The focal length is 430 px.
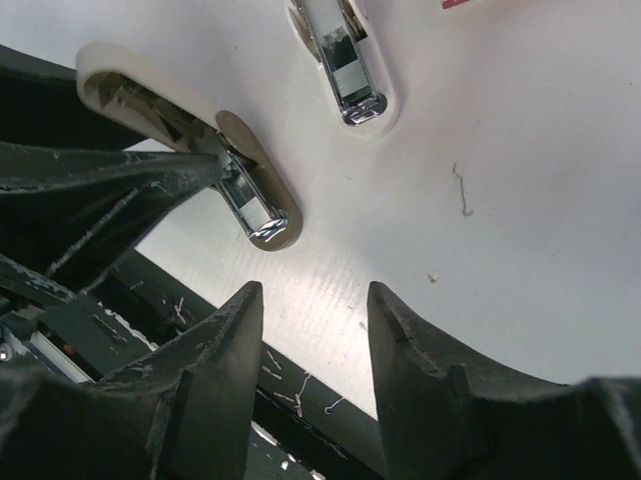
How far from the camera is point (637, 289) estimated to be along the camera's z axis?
0.494 feet

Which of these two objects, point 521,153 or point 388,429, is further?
point 521,153

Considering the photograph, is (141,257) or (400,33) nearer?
(400,33)

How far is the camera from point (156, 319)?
25.5cm

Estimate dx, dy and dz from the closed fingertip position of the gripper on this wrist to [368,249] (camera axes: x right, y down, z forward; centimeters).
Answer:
(2.3, -1.3, 3.9)

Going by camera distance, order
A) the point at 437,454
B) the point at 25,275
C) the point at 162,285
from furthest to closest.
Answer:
the point at 162,285 > the point at 25,275 > the point at 437,454

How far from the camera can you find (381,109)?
6.75 inches

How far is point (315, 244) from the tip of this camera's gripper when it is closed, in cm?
5.1

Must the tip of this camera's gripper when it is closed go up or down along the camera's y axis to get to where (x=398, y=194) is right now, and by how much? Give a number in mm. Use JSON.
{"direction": "up", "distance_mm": 36}

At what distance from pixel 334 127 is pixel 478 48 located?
2.57 inches

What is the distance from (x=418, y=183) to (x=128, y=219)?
11.7 cm

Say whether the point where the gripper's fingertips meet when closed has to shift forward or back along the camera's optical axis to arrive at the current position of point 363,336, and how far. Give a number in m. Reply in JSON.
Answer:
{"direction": "forward", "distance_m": 0.043}

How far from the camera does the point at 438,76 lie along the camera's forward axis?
172 millimetres

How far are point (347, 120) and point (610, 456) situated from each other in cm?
16.1

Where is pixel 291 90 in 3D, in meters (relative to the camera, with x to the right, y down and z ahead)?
(-0.013, -0.069, 0.198)

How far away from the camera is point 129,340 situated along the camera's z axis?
24.6 centimetres

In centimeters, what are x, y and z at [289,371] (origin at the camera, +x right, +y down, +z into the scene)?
(-1.6, 6.9, 22.6)

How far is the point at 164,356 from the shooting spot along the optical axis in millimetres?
84

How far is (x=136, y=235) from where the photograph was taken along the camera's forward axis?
17.8 cm

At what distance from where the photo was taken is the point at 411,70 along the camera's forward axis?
0.579 feet

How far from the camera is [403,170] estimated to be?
180mm

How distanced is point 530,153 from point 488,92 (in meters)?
0.029

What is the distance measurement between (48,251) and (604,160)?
20.1 centimetres

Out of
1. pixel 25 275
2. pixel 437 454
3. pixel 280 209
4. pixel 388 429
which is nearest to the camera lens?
pixel 437 454

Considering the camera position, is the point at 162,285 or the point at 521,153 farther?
the point at 162,285

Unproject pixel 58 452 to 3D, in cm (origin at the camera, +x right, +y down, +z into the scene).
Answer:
(-2.1, 1.7, 3.5)

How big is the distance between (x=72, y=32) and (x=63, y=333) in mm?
182
